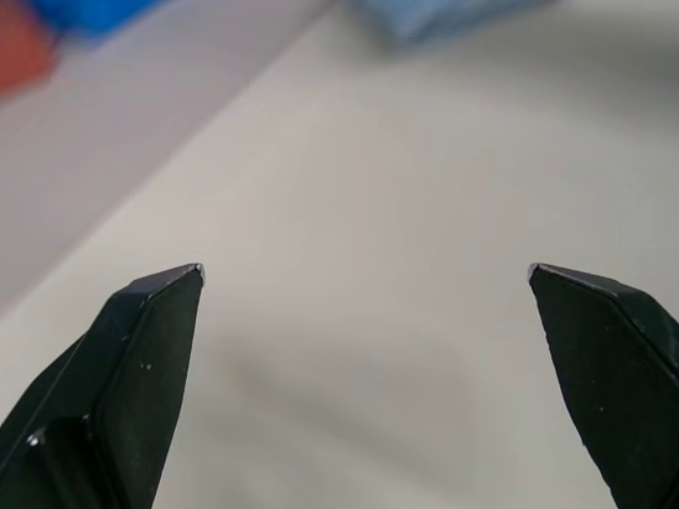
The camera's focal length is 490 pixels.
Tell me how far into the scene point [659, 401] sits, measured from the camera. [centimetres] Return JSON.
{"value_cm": 6.6}
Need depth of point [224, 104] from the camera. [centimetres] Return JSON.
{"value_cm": 32.2}
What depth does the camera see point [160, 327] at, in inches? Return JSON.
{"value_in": 3.0}
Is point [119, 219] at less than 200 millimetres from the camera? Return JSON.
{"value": false}
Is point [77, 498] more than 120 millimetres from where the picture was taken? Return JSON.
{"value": false}
